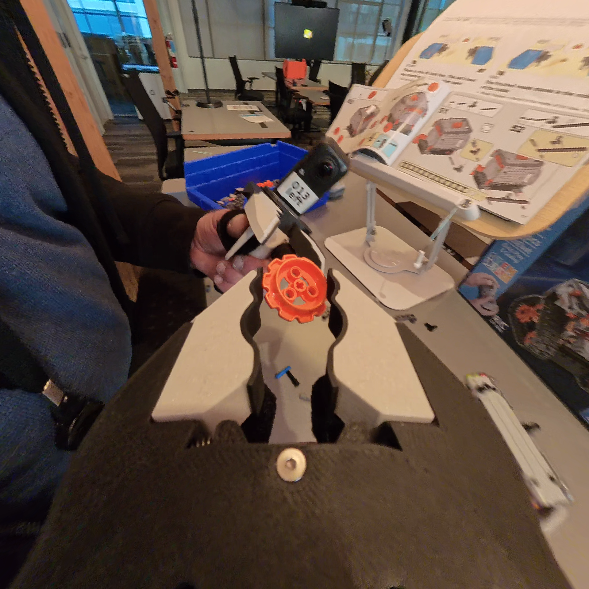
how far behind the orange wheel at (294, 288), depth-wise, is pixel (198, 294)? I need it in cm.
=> 26.1 centimeters
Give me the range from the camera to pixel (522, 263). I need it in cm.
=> 33.8 centimeters
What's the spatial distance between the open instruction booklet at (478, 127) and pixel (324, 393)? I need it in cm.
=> 38.7 centimeters
